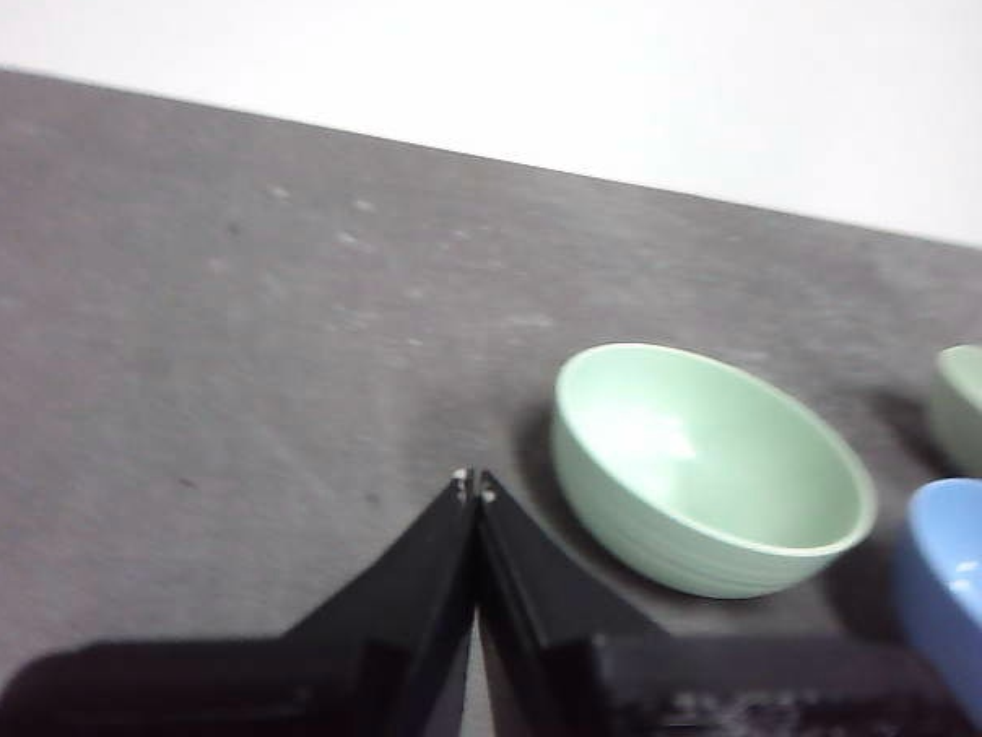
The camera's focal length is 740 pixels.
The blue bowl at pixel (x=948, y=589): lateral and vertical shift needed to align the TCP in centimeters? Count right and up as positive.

+17.7, -11.0

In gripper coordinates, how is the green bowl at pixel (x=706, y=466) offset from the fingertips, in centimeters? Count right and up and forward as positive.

+11.7, -11.5, +21.3

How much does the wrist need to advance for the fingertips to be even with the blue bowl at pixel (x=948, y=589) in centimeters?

11.3

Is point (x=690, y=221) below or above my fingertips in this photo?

Above

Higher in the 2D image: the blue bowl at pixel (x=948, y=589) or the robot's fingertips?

The robot's fingertips

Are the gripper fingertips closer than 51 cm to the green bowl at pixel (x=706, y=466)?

Yes

